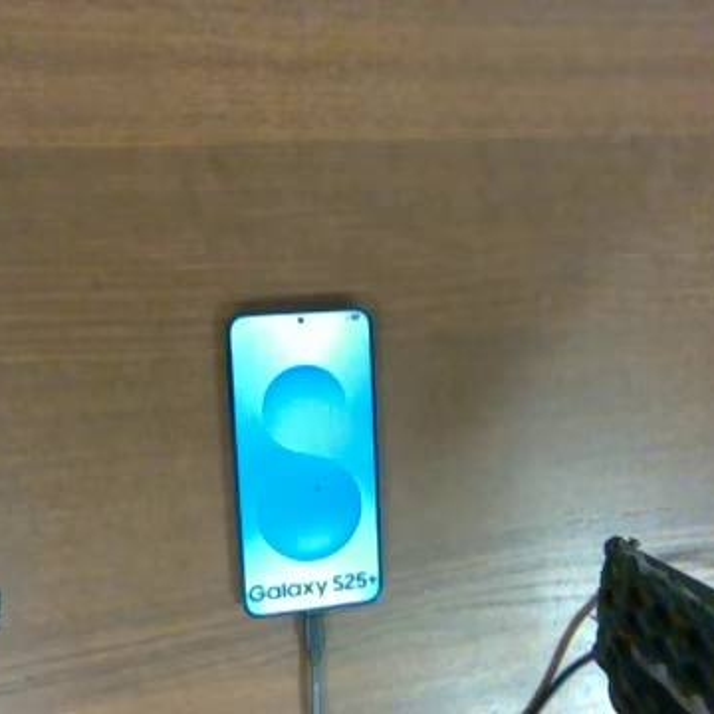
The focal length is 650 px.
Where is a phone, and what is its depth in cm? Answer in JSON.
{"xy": [300, 354], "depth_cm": 32.6}
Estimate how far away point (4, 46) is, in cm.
29.9
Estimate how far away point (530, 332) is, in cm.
36.3
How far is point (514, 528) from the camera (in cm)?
36.9
